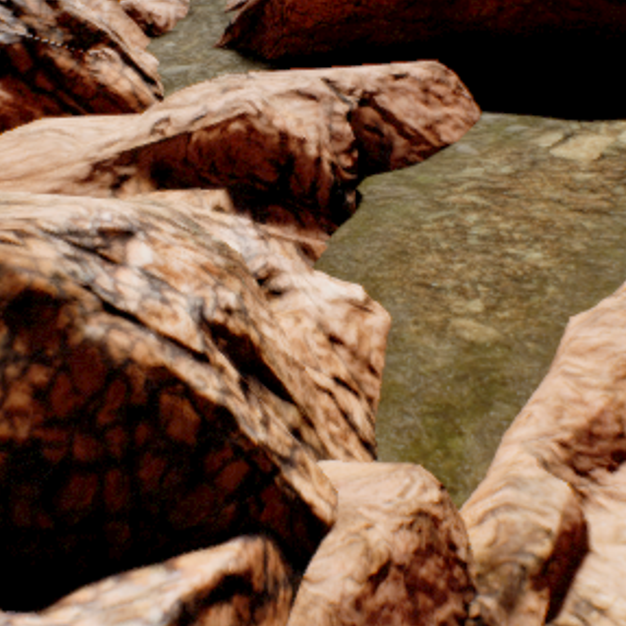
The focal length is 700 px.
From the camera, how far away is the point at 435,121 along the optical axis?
1018 inches

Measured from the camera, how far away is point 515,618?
31.4 feet

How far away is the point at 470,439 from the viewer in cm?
1433

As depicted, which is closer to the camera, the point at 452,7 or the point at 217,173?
the point at 217,173

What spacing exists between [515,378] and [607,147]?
1294cm

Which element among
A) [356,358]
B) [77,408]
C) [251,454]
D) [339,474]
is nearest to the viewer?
[77,408]

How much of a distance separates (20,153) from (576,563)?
18.4 metres

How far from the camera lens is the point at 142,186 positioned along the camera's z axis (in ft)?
63.5

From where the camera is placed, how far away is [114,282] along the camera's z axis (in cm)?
921

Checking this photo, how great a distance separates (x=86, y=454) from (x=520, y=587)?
221 inches

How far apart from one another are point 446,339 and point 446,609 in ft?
25.4

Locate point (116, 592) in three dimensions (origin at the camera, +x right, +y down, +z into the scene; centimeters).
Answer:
(-205, 278, 774)

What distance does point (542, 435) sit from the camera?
12.1m

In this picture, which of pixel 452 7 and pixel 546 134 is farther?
pixel 452 7

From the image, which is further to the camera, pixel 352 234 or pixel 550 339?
pixel 352 234

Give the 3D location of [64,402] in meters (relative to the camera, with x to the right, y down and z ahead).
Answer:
(-2.85, 0.97, 8.12)

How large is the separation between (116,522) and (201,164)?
1328 centimetres

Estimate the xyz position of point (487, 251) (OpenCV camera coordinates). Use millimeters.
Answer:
(4718, -1793, 19398)

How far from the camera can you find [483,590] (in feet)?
32.2

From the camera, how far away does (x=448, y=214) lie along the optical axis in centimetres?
2113

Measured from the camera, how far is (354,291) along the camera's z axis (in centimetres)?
1755

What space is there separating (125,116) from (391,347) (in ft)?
48.7

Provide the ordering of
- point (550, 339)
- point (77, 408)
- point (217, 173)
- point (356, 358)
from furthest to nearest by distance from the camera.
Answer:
point (217, 173), point (550, 339), point (356, 358), point (77, 408)
